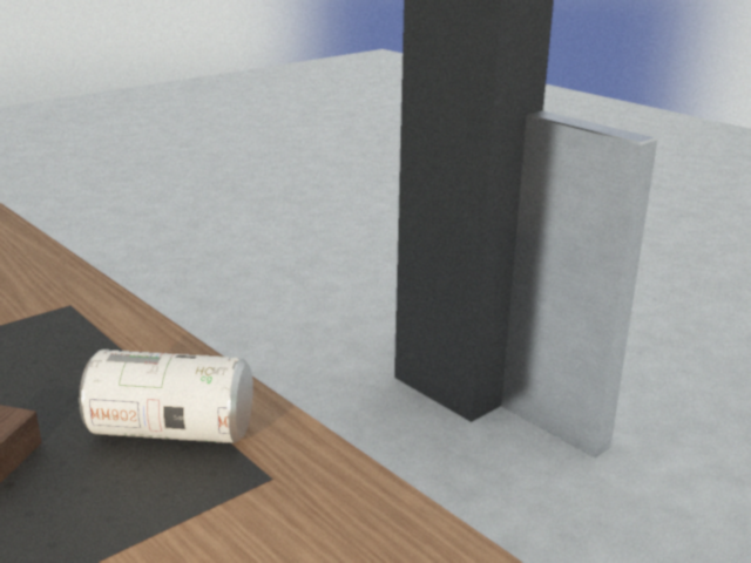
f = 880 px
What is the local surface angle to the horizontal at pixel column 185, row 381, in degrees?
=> 36 degrees
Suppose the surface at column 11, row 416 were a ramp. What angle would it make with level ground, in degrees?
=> 0 degrees
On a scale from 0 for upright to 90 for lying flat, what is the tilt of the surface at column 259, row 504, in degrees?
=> 90 degrees
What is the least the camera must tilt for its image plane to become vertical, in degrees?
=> 25 degrees
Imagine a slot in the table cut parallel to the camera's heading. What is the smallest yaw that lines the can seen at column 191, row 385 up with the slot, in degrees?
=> 85 degrees
